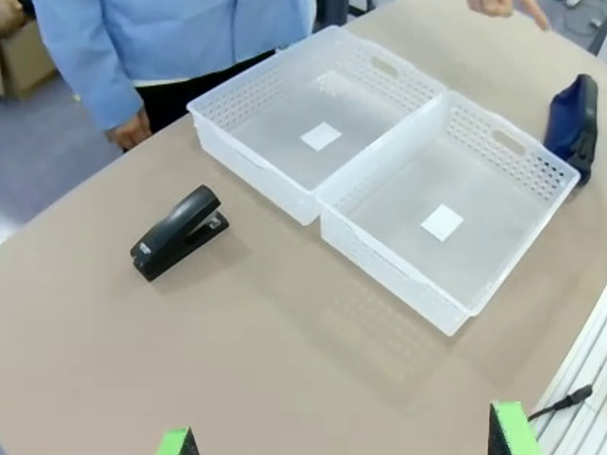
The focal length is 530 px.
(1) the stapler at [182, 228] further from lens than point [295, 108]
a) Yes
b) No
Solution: b
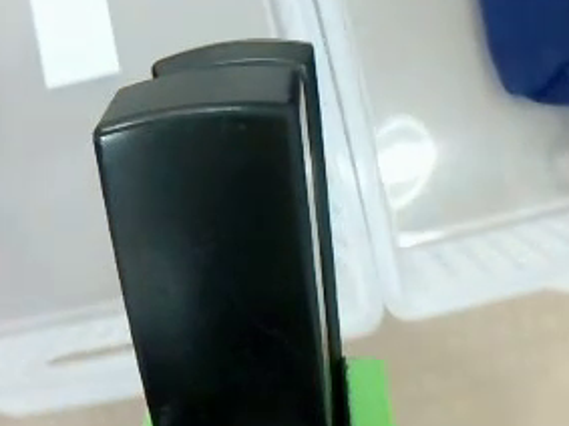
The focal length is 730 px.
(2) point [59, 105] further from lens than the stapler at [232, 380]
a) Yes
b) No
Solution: a
